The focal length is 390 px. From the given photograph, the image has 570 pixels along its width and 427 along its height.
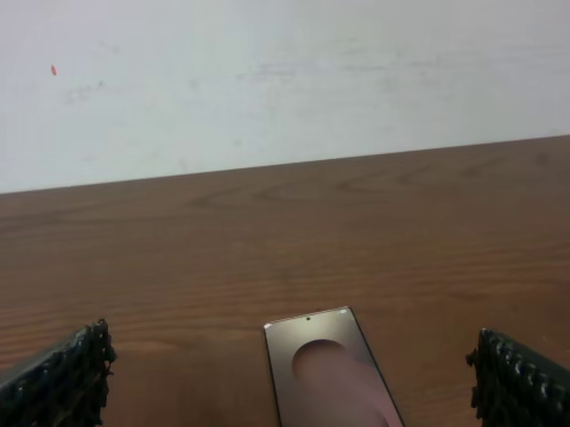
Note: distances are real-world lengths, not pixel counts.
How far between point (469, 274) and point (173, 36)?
469mm

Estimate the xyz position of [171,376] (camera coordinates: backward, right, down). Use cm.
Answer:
(-29.1, -8.4, 12.2)

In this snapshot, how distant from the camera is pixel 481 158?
609 millimetres

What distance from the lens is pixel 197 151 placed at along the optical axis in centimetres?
60.2

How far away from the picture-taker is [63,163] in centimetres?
57.9

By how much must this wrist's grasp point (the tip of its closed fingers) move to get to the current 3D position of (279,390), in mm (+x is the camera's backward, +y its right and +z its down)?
(-176, -6, 91)

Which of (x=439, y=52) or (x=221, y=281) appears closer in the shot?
(x=221, y=281)

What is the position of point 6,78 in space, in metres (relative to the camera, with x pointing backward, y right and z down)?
(-0.516, -0.364, -0.177)

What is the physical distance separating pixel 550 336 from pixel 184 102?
51.6 cm

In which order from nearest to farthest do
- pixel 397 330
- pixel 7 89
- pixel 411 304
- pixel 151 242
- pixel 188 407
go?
pixel 188 407 < pixel 397 330 < pixel 411 304 < pixel 151 242 < pixel 7 89

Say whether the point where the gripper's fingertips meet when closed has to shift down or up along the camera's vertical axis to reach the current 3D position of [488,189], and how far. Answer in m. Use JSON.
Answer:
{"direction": "up", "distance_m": 0.067}

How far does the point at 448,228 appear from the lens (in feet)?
1.439

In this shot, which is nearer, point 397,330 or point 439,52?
point 397,330

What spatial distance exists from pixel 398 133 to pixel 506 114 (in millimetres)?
200

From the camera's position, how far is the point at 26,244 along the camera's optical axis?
0.459m

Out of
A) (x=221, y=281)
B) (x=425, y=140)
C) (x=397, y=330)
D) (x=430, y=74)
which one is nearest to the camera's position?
(x=397, y=330)

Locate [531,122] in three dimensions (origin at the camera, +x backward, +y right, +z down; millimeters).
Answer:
(-669, 442, -163)

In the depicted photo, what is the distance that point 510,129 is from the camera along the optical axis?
26.32 inches

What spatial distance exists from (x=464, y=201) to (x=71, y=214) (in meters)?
0.514

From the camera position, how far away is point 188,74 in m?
0.547

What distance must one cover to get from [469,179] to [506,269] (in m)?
0.210

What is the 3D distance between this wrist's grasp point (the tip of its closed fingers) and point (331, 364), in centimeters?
21.0

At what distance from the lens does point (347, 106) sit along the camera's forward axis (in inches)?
23.78

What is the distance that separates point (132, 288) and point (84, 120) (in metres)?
0.302

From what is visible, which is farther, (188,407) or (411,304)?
(411,304)

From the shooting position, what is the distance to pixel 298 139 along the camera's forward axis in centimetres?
61.8

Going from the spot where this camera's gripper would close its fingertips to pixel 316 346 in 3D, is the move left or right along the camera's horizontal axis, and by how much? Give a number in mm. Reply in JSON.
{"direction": "right", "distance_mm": 22}
